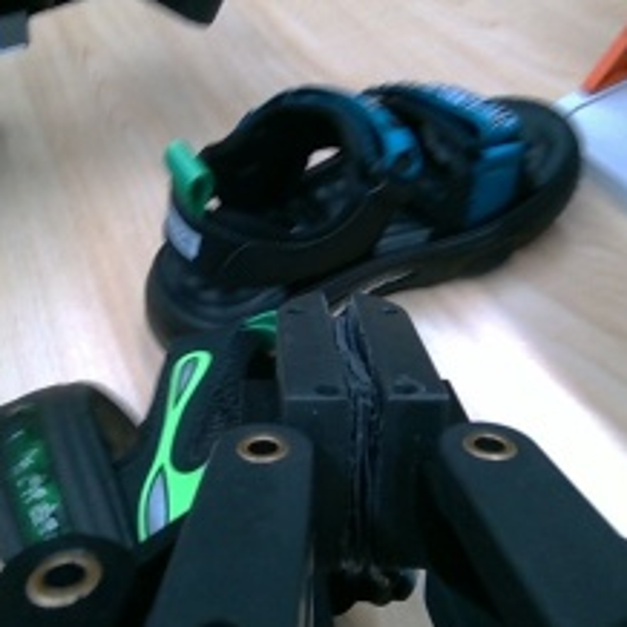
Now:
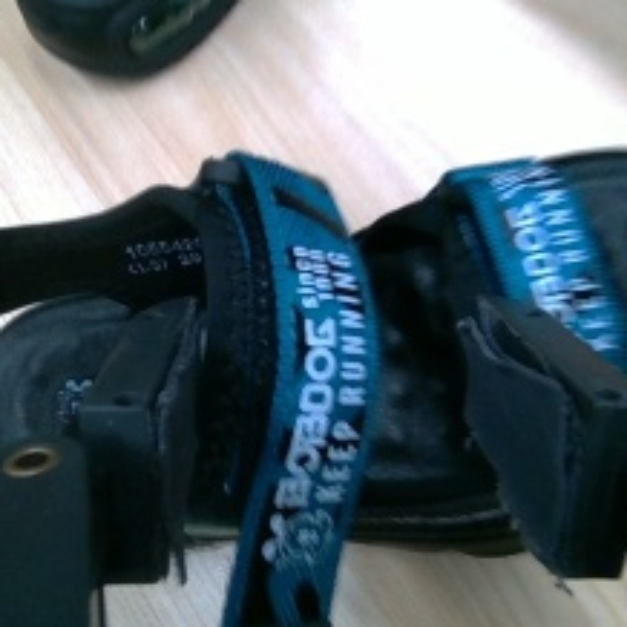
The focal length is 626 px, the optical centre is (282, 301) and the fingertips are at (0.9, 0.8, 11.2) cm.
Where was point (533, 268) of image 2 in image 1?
out of view
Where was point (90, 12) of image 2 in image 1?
[202, 333]
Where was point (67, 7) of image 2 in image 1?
[189, 325]
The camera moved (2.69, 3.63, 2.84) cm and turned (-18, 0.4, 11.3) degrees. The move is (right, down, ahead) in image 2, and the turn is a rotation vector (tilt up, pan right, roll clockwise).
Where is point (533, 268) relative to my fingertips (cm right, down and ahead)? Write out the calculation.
Match in image 1: out of view, so can't triangulate
Depth by eye: about 10.2 cm
Right of the camera = (x - centre x) * depth / focal length = (533 - 282) * 10.2 / 626 = 4.1 cm
Down from the camera = (y - centre y) * depth / focal length = (268 - 301) * 10.2 / 626 = -0.5 cm
Offset = (right, down, depth) - fingertips = (4.1, -0.5, 10.2) - (0.9, 0.8, 11.2) = (3.2, -1.3, -1.0) cm
Between the fingers? maybe
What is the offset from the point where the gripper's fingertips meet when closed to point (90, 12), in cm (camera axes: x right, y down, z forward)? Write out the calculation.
Match in image 1: (202, 333)
Lens distortion: small
Without the rotation = (202, 333) rotated by (18, -0.4, -11.3) degrees = (183, 150)
Shift in y = 150 - 12 = 138 px
Pixels from centre = 150 - 301 = -151 px
Depth = (focal length * move down - pixels from centre * move ahead) / shift = (626 * 3.63 - (-151) * 2.84) / 138 = (2272.38 - (-428.84)) / 138 = 2701.22 / 138 = 19.6 cm
Right of the camera = (x - centre x) * depth / focal length = (90 - 282) * 19.6 / 626 = -6.0 cm
Down from the camera = (y - centre y) * depth / focal length = (12 - 301) * 19.6 / 626 = -9.0 cm
Offset = (right, down, depth) - fingertips = (-6.0, -9.0, 19.6) - (0.9, 0.8, 11.2) = (-6.9, -9.8, 8.4) cm
Between the fingers? no
